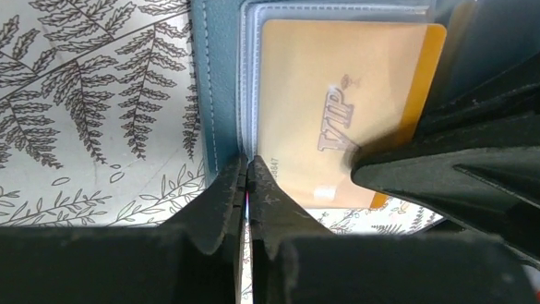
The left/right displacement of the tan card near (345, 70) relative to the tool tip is 3.3 centimeters to the right.
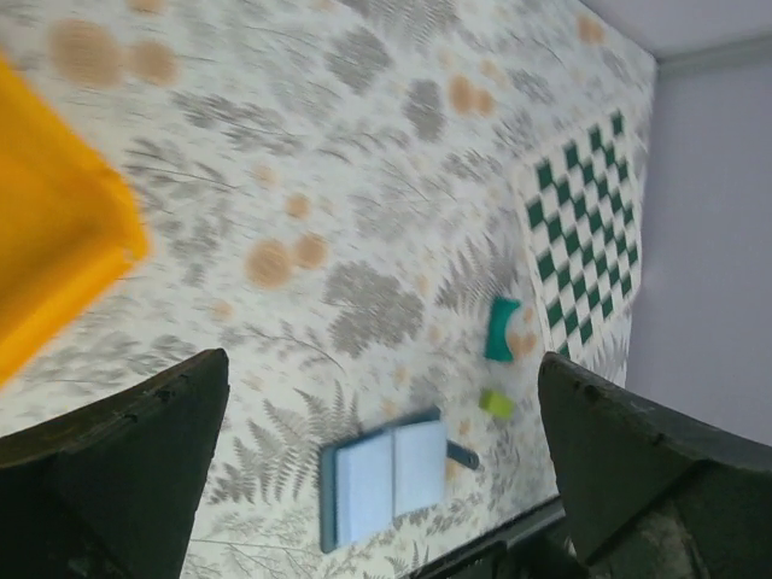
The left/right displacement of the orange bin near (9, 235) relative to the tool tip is 21.3 centimeters to the left.
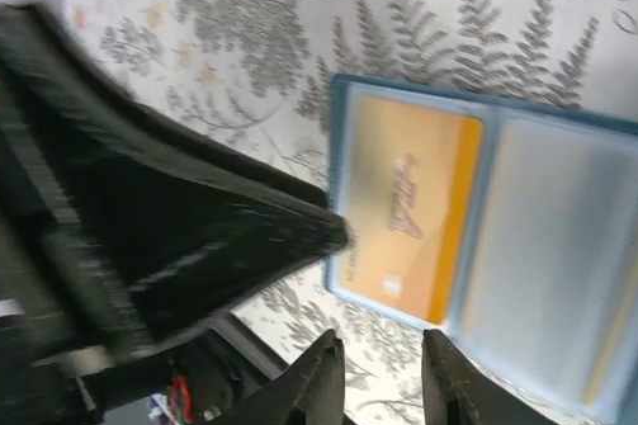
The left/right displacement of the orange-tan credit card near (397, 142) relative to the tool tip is 0.6 centimeters to the right.
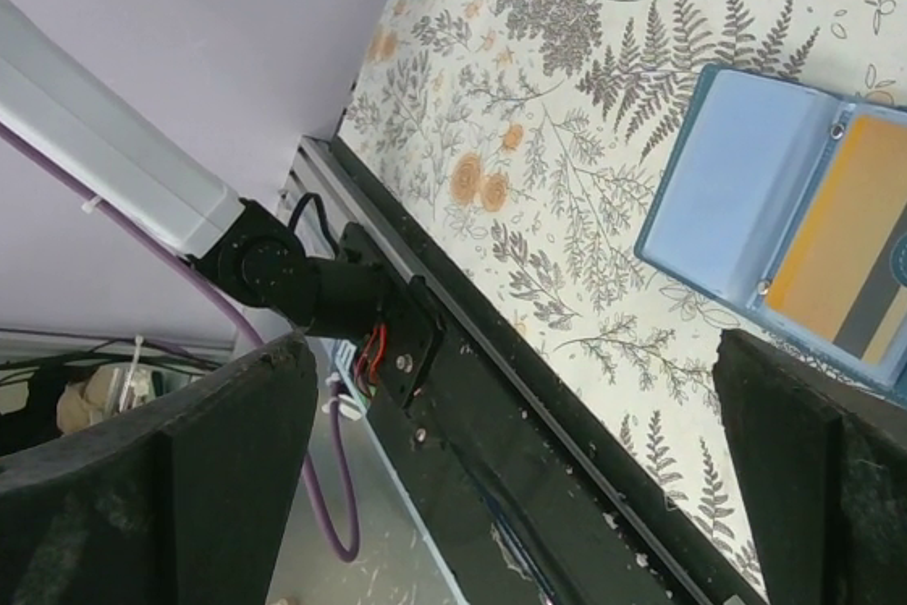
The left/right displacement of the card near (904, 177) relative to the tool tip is 14.4 centimeters to the right.
